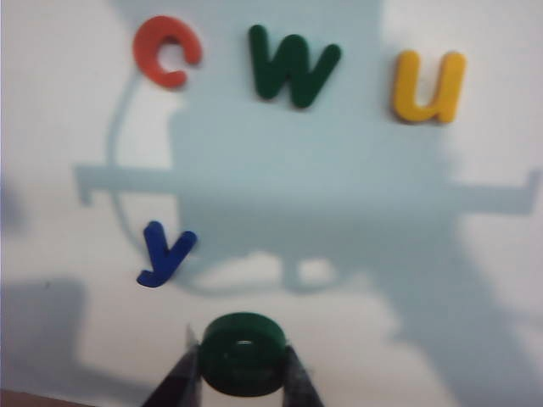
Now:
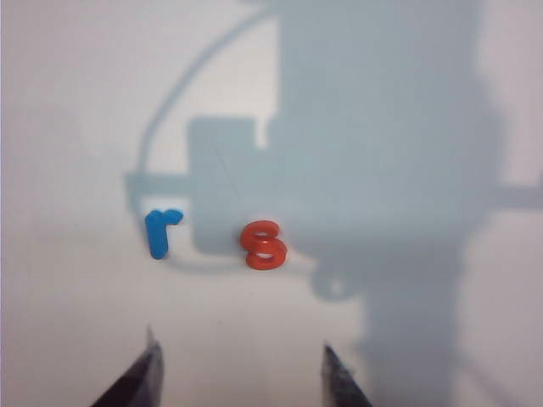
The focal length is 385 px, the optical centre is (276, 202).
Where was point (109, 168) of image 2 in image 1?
out of view
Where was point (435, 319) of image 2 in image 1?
out of view
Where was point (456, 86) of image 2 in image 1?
out of view
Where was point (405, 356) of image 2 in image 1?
out of view
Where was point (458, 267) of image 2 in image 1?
out of view
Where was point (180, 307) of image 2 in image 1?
out of view
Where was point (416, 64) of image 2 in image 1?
out of view
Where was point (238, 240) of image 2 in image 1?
out of view
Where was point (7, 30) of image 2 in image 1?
out of view
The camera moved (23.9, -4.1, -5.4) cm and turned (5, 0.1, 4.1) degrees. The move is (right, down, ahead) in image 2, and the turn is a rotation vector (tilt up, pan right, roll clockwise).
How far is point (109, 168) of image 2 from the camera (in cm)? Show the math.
Match in image 1: out of view, so can't triangulate
Depth ≈ 17.8 cm
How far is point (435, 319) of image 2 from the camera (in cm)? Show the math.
Match in image 1: out of view, so can't triangulate
Depth ≈ 18.9 cm
